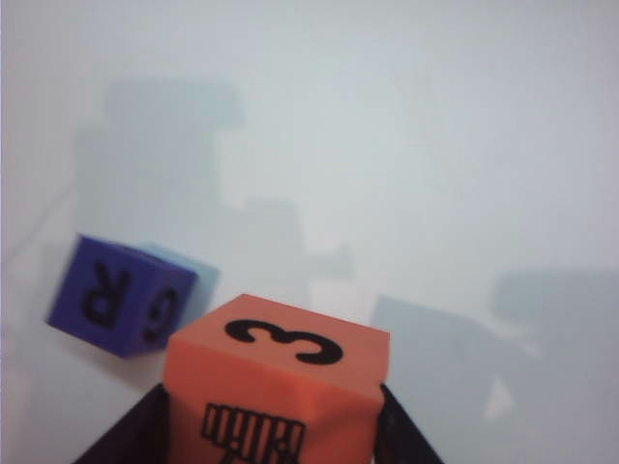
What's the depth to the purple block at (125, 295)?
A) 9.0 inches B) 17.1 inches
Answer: A) 9.0 inches
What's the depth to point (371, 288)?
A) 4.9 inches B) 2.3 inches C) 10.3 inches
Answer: C) 10.3 inches
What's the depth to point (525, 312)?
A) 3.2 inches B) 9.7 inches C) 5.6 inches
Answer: B) 9.7 inches
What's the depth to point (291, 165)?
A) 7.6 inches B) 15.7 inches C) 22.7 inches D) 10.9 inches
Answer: D) 10.9 inches
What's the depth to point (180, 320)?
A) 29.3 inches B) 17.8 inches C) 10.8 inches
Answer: C) 10.8 inches
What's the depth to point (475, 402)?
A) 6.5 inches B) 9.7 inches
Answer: B) 9.7 inches
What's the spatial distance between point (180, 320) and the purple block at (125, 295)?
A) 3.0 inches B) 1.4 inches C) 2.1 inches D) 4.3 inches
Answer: C) 2.1 inches
